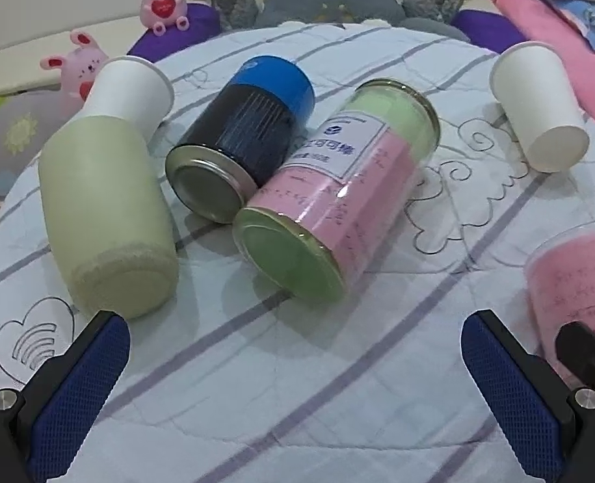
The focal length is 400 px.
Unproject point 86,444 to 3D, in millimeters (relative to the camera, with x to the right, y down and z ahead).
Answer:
(-103, 104, 161)

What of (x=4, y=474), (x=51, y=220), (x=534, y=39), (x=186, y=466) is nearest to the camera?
(x=4, y=474)

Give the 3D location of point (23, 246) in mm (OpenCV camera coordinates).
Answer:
(-196, 8, 238)

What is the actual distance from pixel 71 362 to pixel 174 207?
0.606 feet

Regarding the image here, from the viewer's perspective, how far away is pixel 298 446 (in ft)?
0.54

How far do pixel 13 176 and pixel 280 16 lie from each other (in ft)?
2.59

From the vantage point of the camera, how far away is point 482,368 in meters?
0.10

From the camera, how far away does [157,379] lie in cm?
18.4

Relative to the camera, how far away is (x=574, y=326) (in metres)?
0.13

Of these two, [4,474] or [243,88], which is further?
[243,88]

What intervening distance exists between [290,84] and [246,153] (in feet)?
0.23

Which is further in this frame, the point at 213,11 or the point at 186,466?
the point at 213,11

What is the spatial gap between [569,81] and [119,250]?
32.6 cm

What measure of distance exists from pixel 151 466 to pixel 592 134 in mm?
404

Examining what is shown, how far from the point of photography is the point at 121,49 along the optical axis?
998mm

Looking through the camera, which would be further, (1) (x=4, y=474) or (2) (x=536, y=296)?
(2) (x=536, y=296)

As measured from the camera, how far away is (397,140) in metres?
0.20

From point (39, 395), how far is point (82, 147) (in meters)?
0.17

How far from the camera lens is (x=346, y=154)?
0.615ft

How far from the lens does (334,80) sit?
13.25 inches

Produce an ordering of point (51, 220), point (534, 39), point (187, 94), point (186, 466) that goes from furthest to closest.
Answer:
point (534, 39) > point (187, 94) > point (51, 220) > point (186, 466)

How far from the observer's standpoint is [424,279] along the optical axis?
21.3 centimetres

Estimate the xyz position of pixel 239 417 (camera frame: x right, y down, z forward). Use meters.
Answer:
(-0.026, 0.083, 0.173)
